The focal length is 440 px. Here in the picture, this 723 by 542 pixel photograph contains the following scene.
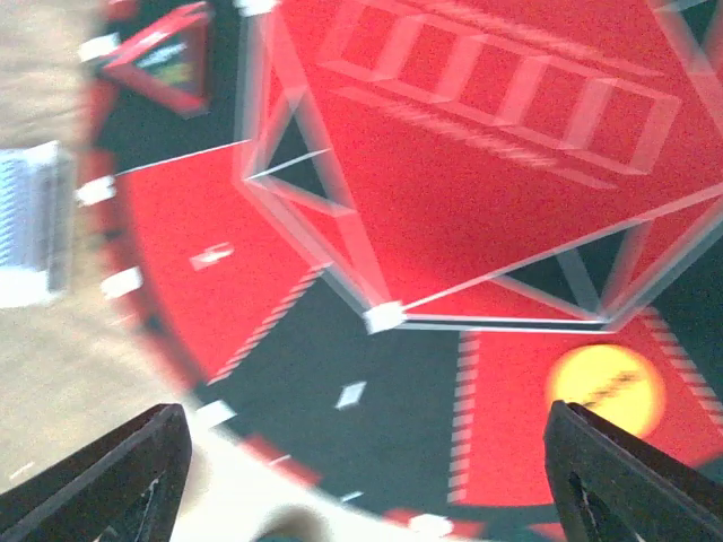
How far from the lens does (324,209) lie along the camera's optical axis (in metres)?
0.247

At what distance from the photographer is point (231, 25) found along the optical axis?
266 mm

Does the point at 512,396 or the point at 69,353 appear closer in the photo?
the point at 512,396

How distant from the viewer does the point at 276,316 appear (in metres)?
0.243

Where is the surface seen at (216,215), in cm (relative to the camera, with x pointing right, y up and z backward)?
(-8.2, 3.2, -25.4)

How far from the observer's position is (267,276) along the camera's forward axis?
0.246 meters

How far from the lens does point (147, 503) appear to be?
81 millimetres

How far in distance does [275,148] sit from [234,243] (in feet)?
0.195

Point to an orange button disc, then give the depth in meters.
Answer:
[607, 387], 0.218 meters

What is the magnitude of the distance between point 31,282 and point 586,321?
0.302 m

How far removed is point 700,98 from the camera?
0.756 ft

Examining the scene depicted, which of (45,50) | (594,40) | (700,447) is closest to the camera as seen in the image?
(700,447)

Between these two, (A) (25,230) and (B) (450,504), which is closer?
(B) (450,504)

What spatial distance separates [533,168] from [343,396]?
15.9cm

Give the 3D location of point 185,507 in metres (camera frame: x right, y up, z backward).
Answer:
(-0.096, -0.131, -0.241)

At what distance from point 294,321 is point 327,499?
9.6 cm

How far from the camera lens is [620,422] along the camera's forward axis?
0.704 ft

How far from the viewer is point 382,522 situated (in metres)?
0.227
